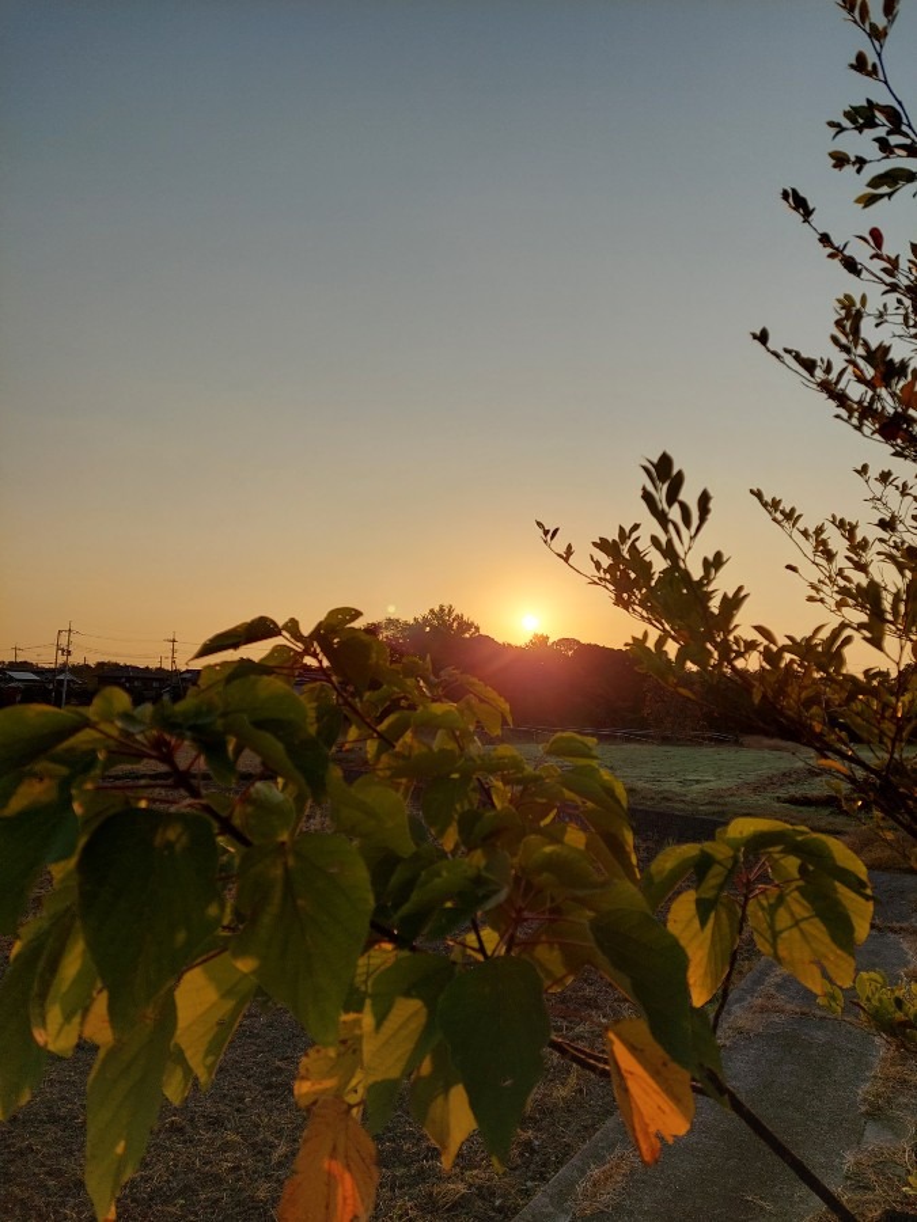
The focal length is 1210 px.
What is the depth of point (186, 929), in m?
0.761
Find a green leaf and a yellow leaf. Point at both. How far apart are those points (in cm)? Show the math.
Green leaf: at (146, 902), depth ≈ 76.1 cm
Yellow leaf: at (648, 1088), depth ≈ 80.2 cm
Gap in the image plane ≈ 34.8 cm
Depth gap = 80.2 − 76.1 = 4.1 cm
Total distance = √(gap in the image plane² + depth gap²) = √(34.8² + 4.1²) = 35.0 cm
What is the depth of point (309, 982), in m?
0.765
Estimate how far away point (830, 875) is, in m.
0.807
